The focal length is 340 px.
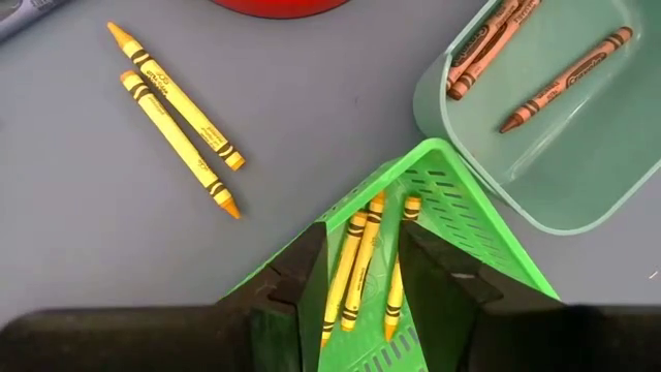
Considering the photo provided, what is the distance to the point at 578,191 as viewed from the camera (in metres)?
0.167

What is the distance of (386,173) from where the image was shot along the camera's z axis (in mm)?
137

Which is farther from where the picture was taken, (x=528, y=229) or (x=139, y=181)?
(x=528, y=229)

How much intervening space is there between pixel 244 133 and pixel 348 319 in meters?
0.123

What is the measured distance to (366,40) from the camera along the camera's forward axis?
0.182 meters

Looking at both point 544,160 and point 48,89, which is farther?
point 544,160

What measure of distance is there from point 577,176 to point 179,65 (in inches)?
8.45

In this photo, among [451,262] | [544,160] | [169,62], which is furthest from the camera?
[544,160]

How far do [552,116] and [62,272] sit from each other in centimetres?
29.2

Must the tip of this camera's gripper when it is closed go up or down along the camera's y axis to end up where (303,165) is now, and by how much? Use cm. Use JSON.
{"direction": "up", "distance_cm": 2.9}

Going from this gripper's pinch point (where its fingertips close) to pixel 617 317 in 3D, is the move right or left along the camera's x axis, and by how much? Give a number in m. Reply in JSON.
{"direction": "right", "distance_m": 0.019}

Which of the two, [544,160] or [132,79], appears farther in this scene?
[544,160]

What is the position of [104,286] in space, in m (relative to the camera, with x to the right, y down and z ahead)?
(-0.126, 0.057, 0.186)

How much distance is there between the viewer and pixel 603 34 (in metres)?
0.194

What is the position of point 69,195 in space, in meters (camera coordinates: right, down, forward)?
(-0.138, 0.006, 0.176)

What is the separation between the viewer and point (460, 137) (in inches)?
7.65

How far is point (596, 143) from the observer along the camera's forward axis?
0.179 m

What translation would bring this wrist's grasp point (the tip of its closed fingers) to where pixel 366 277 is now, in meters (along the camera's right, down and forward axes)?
(0.010, 0.037, 0.093)

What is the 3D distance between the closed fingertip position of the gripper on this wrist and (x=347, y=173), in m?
0.086

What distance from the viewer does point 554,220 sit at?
0.512 feet

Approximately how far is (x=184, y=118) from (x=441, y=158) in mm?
130

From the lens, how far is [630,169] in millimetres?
155

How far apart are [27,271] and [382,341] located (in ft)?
0.667

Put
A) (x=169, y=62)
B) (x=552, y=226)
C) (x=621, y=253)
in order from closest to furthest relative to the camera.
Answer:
(x=552, y=226) < (x=169, y=62) < (x=621, y=253)

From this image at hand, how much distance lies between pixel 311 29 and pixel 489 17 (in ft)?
0.319

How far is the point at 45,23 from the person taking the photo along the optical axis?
0.162 metres

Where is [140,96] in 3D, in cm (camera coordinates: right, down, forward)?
(-9.4, -4.4, 16.6)
